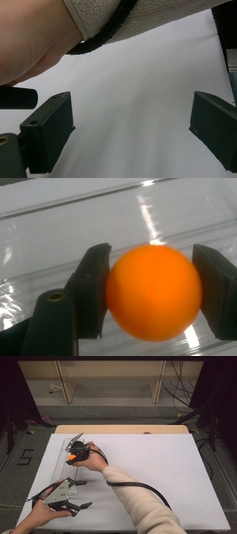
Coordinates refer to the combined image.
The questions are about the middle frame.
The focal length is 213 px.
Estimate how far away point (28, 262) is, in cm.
18.6
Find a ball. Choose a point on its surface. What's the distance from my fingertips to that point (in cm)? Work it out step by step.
Where the fingertips would meet: pixel (148, 257), depth ≈ 11.2 cm
Ball: pixel (152, 295), depth ≈ 7.6 cm
Ahead = object depth - fingertip depth = 7.6 - 11.2 = -3.6 cm
Right of the fingertips ≈ -0.1 cm
Down from the fingertips ≈ 1.1 cm
Straight-line distance = √(ahead² + right² + down²) = √((-3.6)² + (-0.1)² + 1.1²) = 3.8 cm
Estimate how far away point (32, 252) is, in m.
0.191
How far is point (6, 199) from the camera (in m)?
0.222
